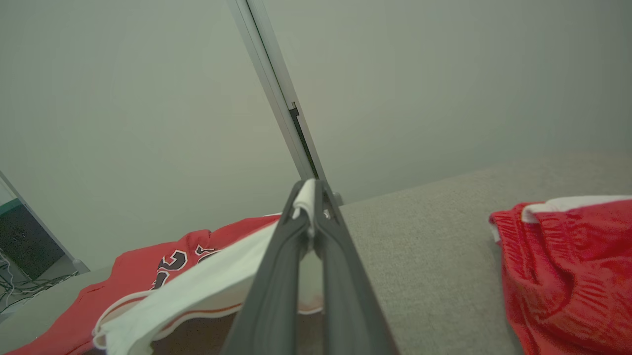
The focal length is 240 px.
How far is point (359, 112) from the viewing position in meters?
0.574

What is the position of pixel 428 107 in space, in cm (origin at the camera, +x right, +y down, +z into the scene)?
(26.1, -15.4, 55.2)

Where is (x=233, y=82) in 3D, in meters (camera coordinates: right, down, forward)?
(-0.190, -0.219, 0.573)

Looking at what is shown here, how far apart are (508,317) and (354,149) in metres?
0.489

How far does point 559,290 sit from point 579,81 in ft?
2.032

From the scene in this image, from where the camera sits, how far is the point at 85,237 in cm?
82.6

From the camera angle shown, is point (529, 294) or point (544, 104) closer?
point (529, 294)

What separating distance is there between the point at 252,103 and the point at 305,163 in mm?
198

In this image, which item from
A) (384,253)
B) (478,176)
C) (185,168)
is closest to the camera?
(384,253)

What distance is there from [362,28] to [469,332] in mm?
537

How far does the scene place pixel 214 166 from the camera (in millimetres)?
664

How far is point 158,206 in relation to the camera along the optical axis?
2.400ft

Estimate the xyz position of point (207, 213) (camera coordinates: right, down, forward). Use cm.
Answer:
(-31.8, 11.3, 72.4)

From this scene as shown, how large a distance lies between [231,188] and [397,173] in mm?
451

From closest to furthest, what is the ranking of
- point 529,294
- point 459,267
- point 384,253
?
point 529,294
point 459,267
point 384,253

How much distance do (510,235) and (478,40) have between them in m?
0.485

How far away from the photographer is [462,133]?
56.5cm

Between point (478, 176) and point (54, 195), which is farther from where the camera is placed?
point (54, 195)

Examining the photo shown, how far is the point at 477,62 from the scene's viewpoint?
19.71 inches

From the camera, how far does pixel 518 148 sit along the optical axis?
558mm

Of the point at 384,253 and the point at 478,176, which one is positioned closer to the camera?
the point at 384,253

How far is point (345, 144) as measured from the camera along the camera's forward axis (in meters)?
0.610

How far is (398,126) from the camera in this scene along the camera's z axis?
57.8 cm
